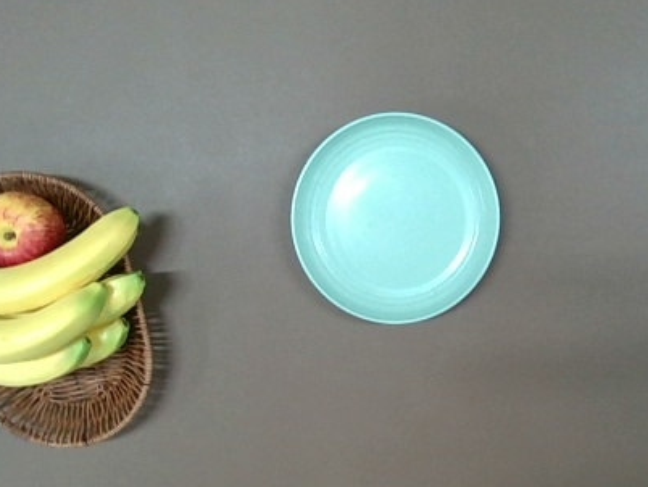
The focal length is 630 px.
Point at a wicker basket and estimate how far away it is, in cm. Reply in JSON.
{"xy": [86, 407], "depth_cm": 65.7}
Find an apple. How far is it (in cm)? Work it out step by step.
Position in the image: (18, 226)
Opposite edges: (5, 192), (28, 260)
Size in pixels = sqrt((28 - 5)^2 + (260 - 192)^2) = 72 px
True size ≈ 6.5 cm
Distance = focal length * true size / size in pixels = 630 * 6.5 / 72 = 56.9 cm
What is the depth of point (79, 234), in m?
0.613
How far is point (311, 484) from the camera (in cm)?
67.7
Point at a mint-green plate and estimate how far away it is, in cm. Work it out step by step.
Position in the image: (395, 199)
Opposite edges: (395, 113), (395, 323)
Size in pixels = 323 - 113 = 210 px
True size ≈ 19.7 cm
Distance = focal length * true size / size in pixels = 630 * 19.7 / 210 = 59.1 cm
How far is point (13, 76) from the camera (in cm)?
60.2
